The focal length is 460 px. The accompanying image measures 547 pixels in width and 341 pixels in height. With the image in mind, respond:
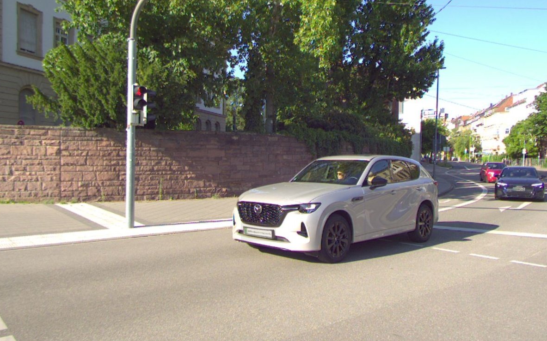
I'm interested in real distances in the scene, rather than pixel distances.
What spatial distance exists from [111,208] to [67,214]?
1.52m

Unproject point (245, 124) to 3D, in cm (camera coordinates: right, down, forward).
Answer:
(-113, -176, 1825)

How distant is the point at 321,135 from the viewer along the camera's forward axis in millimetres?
19234

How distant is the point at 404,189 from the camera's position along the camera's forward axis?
8.60m

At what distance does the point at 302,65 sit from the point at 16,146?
10.2 meters

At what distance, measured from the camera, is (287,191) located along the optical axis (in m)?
7.26

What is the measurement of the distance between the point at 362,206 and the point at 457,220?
5755mm

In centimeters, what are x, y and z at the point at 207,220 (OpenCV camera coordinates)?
(-167, 122, 1155)

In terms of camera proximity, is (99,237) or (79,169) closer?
(99,237)

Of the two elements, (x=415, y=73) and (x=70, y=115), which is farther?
(x=415, y=73)

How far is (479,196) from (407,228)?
13379 mm

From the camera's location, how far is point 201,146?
52.6 ft

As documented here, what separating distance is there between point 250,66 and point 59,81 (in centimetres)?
666

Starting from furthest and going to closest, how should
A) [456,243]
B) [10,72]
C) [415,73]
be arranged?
[415,73], [10,72], [456,243]

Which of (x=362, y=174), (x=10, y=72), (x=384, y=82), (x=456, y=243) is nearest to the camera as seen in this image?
(x=362, y=174)

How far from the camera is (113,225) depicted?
10213 millimetres

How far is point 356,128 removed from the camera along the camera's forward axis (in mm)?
21924

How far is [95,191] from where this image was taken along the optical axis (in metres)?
14.4

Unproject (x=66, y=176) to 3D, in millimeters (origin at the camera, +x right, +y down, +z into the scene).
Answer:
(-6487, 182, 14042)

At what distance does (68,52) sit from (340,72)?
2059 centimetres

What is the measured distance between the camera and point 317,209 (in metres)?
6.81

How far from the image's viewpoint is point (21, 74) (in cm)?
2636
